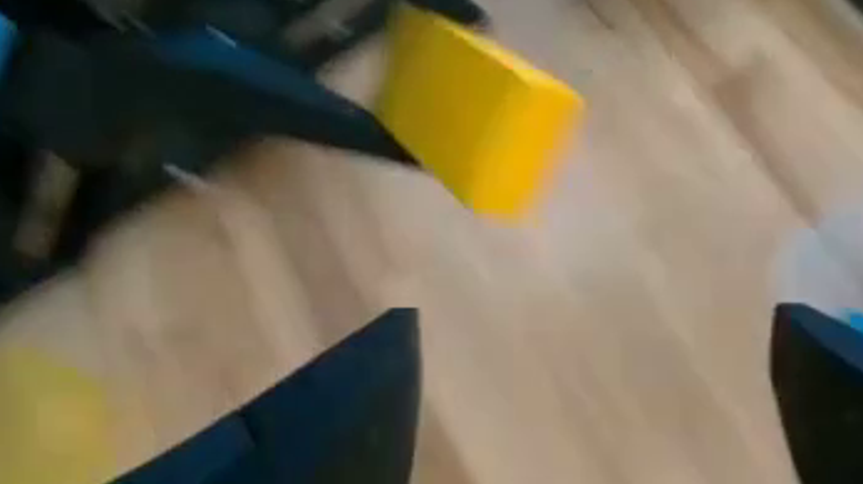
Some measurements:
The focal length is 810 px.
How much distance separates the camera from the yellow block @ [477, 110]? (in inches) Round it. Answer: That's 7 inches.
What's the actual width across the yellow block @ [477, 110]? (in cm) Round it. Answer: Maybe 3 centimetres.
